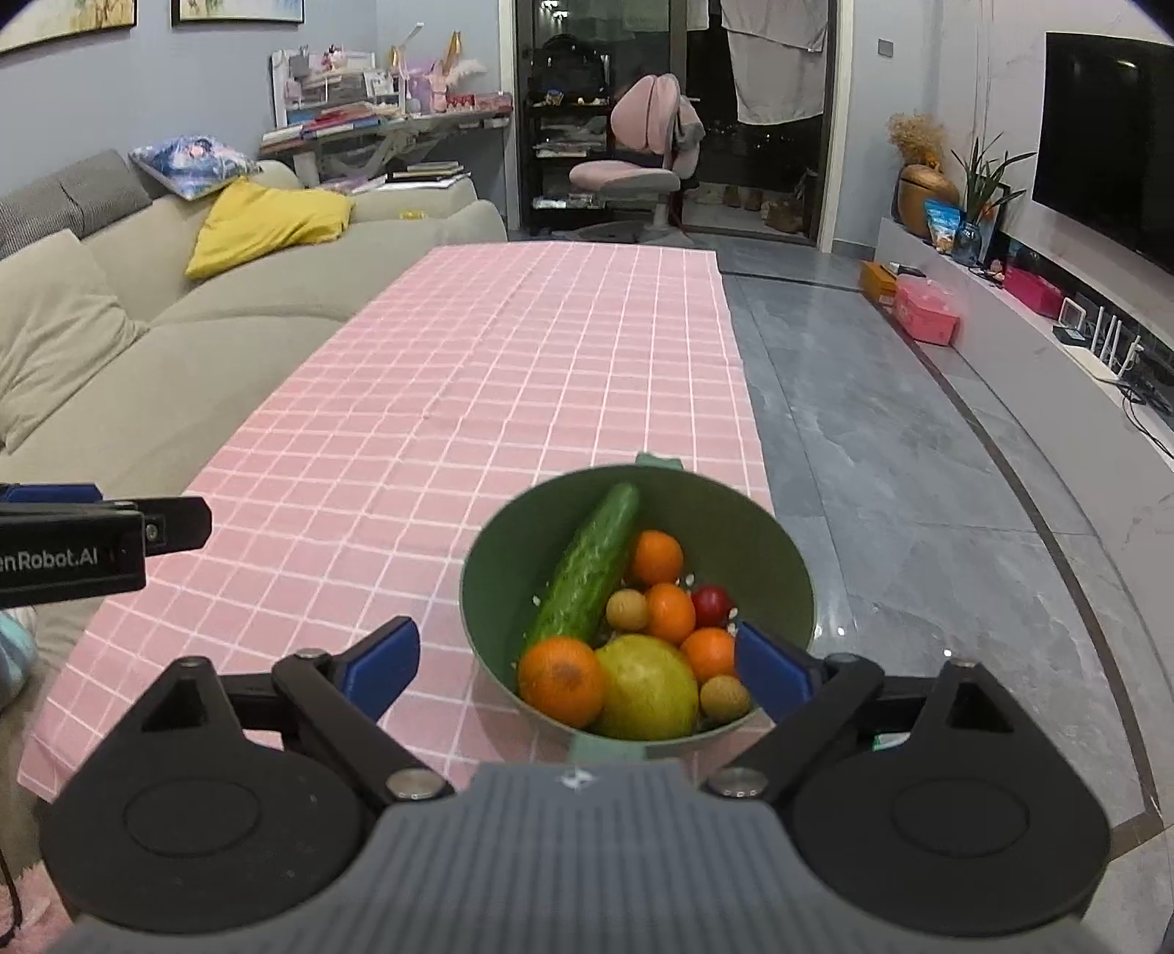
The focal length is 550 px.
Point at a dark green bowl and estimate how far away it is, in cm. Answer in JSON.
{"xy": [735, 548], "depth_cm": 35.4}
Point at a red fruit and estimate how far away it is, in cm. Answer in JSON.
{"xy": [711, 601], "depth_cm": 34.8}
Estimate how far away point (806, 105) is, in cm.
250.2
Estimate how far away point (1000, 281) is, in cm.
151.8
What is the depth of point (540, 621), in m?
0.304
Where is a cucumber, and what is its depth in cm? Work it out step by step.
Location: (588, 571)
Edge pixels: (560, 560), (616, 585)
Span in the image = √((616 − 560)² + (585 − 560)²) = 61 px
True span ≈ 3.7 cm
Depth = focal length × true span / span in the image = 550 × 3.7 / 61 = 33.4 cm
